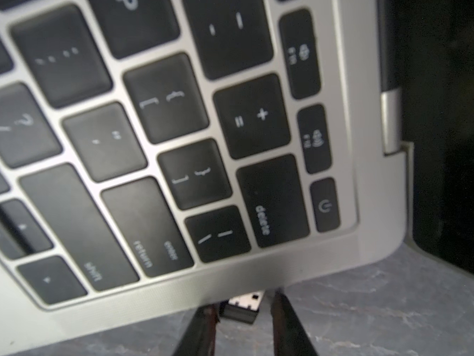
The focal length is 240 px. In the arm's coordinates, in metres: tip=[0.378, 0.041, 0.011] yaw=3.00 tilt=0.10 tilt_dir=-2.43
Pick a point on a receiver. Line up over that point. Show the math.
Receiver: pixel (241, 309)
Going straight down, the gripper lands at: (243, 311)
Error right in the picture ~ -0.002 m
Error up in the picture ~ 0.004 m
Picture right, in the arm's axes = (cos(yaw), sin(yaw)) = (cos(3.00), sin(3.00)) = (-0.990, 0.141)
Picture up, in the arm's axes = (-sin(yaw), cos(yaw)) = (-0.141, -0.990)
Move = error right * picture right + error up * picture up = -0.002 * (-0.990, 0.141) + 0.004 * (-0.141, -0.990) = (0.001, -0.004) m
Goal = tip + move = (0.378, 0.041) + (0.001, -0.004) = (0.379, 0.037) m
Length of the move = sqrt(0.001**2 + (-0.004)**2) = 0.004 m
Already lined up (within 0.02 m)? 0.004 < 0.02, so yes
